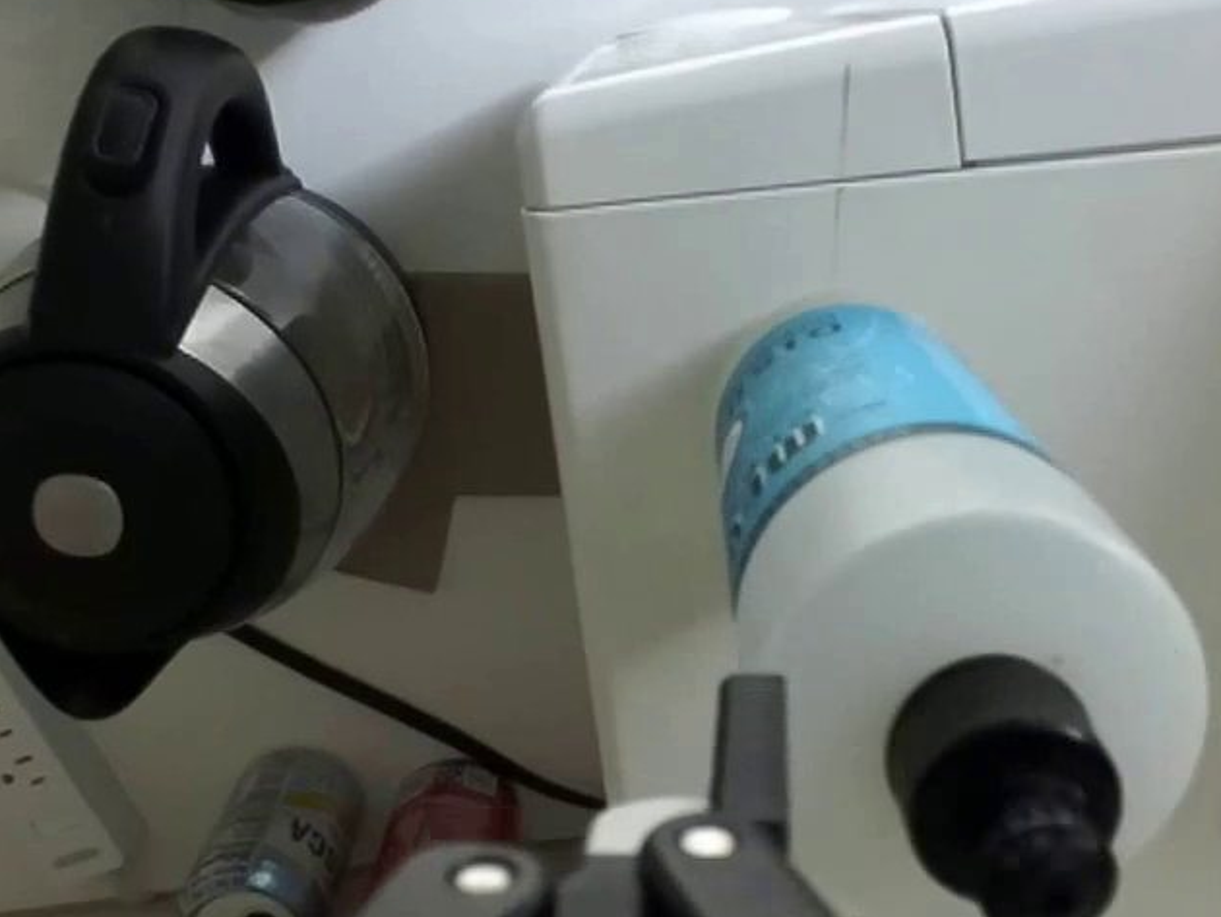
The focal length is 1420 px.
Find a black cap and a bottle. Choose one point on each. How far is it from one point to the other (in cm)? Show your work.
Black cap: at (1002, 774), depth ≈ 17.4 cm
Bottle: at (960, 613), depth ≈ 19.1 cm
Gap across the image ≈ 2.0 cm
Depth gap = 19.1 - 17.4 = 1.7 cm
Straight-line distance = √(gap across the image² + depth gap²) = √(2.0² + 1.7²) = 2.6 cm
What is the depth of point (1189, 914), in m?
0.44
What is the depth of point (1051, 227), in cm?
33.7
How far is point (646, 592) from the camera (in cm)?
36.3
